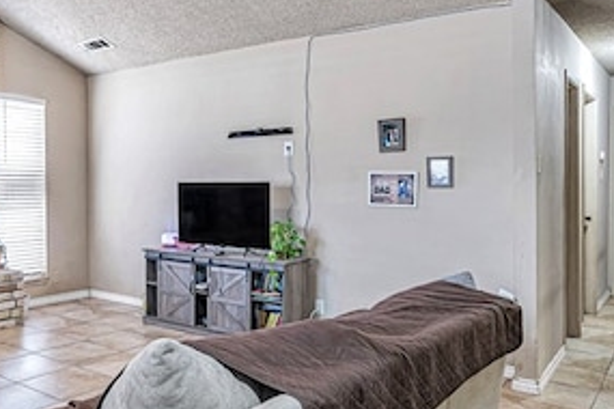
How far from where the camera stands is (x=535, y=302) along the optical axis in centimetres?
416

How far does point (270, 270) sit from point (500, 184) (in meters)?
1.73

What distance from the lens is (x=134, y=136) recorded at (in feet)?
20.3

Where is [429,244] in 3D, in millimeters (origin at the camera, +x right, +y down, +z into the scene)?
(825, 281, 4782)

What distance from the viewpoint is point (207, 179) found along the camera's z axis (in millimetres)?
5794

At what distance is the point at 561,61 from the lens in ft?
16.1

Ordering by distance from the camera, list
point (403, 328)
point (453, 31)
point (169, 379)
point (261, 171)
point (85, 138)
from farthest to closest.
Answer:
point (85, 138)
point (261, 171)
point (453, 31)
point (403, 328)
point (169, 379)

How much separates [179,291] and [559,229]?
2922 mm

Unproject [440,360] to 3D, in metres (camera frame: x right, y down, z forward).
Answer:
(0.42, 0.52, 2.24)

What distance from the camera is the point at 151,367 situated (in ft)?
4.62

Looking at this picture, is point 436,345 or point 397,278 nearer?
point 436,345

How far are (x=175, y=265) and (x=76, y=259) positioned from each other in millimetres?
1744

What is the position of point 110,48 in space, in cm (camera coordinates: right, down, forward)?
(-189, -150, 570)

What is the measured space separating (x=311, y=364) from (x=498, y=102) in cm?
319

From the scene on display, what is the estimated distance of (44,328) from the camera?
5.07 metres

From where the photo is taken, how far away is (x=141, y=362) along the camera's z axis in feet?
4.71

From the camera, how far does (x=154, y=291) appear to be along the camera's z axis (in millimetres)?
5521

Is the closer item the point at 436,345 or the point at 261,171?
the point at 436,345

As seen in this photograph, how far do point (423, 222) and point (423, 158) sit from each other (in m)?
0.47

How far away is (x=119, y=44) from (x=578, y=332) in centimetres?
465

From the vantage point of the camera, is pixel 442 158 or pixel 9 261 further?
pixel 9 261

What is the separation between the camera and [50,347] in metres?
4.50

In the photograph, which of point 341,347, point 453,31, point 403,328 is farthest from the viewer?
point 453,31
